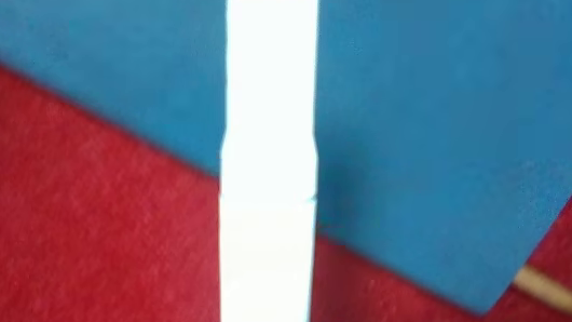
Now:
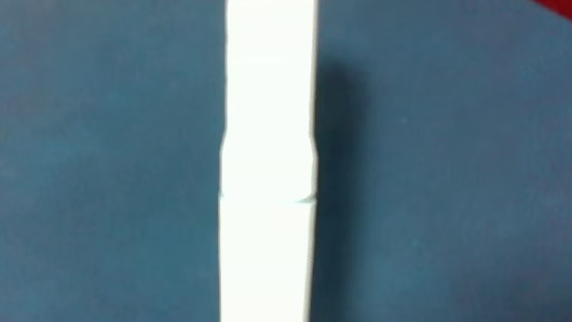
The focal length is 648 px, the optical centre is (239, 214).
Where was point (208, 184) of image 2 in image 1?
out of view
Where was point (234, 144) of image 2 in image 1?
moved
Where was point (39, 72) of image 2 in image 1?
out of view
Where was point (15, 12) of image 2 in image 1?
out of view
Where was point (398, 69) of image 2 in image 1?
out of view
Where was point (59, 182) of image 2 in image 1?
out of view
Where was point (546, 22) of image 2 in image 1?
out of view
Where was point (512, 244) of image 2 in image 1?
out of view
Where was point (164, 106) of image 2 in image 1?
out of view
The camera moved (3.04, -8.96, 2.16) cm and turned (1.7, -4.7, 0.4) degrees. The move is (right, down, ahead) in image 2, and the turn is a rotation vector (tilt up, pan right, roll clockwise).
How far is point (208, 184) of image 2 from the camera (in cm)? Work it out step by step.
In image 1: out of view, so can't triangulate
Depth ~ 15.1 cm
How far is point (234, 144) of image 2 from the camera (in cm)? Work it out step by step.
In image 1: it moved, so can't triangulate
Depth ~ 10.4 cm
